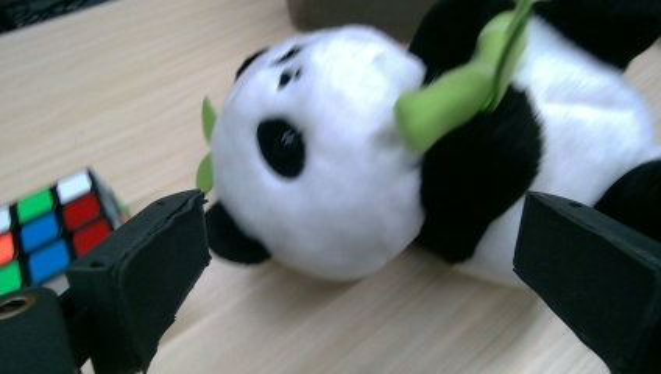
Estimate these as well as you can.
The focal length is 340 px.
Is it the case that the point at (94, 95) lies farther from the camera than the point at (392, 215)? yes
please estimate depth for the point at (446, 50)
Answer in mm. ~163 mm
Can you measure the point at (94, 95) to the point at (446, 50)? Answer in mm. ~306 mm
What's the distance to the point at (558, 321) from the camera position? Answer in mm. ~183 mm
